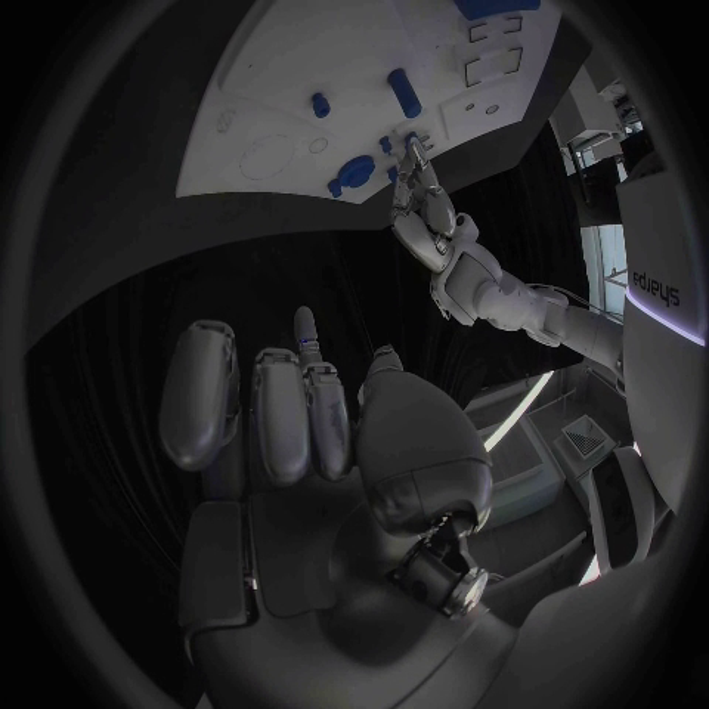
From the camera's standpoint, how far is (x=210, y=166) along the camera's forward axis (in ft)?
0.41

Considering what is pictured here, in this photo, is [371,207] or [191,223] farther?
[371,207]

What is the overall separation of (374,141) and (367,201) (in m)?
0.23

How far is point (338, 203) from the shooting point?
0.37m

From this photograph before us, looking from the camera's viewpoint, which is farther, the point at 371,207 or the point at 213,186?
the point at 371,207

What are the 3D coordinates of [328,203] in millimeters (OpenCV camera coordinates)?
(-44, -245, 355)

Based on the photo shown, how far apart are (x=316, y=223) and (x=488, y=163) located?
51.0 cm

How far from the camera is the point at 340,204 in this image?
38.4 cm

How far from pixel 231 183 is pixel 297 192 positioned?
0.12 m

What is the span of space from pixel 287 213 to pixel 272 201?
0.210 ft

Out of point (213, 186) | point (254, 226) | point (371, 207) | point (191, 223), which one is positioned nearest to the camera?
point (213, 186)

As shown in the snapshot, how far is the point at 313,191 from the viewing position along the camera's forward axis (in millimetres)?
279

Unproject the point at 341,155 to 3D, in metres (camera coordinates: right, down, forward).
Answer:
(-0.012, -0.218, 0.220)

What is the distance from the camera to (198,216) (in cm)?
18.1

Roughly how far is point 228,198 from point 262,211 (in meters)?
0.08

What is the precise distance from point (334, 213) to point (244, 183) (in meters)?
0.27

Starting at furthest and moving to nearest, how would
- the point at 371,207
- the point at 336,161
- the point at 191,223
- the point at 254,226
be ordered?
the point at 371,207 → the point at 254,226 → the point at 336,161 → the point at 191,223

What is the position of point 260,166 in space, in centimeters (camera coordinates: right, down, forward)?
(-9.9, -16.6, 16.8)

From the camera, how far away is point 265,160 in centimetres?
16.3

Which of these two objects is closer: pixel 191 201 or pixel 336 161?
pixel 191 201

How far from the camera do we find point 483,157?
1.127ft

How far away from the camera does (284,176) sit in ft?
0.68

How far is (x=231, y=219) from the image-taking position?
0.765ft
